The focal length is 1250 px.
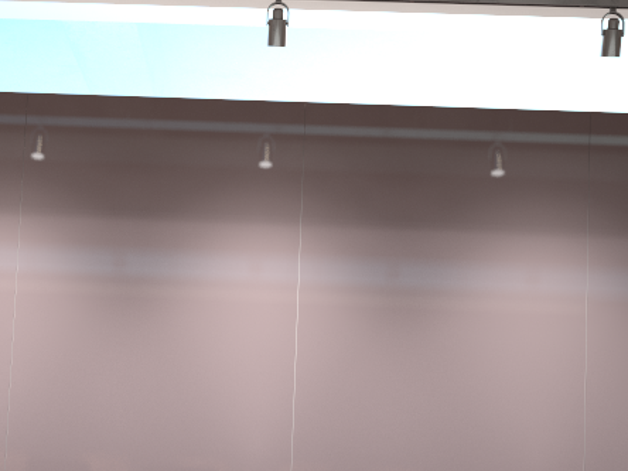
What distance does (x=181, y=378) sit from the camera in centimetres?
677

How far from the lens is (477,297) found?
6.94 meters

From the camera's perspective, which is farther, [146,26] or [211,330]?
[146,26]

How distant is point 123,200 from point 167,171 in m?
0.29

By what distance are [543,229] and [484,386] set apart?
3.01ft

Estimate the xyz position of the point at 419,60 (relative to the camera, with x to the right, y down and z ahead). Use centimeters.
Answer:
(60, -101, 748)

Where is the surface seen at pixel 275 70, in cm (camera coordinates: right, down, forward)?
(-23, -96, 742)

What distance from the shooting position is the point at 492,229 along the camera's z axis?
23.0 feet

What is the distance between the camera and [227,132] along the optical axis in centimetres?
700

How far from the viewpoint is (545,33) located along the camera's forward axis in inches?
297

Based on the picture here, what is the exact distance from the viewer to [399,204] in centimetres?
699

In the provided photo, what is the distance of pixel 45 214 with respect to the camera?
6.87m

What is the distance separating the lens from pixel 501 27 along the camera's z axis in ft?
24.7

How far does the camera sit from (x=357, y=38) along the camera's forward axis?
7.48 m

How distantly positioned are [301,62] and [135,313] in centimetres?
180

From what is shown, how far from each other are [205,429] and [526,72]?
2785mm

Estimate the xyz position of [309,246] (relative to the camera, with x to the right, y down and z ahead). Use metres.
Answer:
(-0.03, 0.06, 6.93)

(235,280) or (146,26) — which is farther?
(146,26)

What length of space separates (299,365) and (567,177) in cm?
179

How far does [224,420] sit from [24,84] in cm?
232

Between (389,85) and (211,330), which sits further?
(389,85)
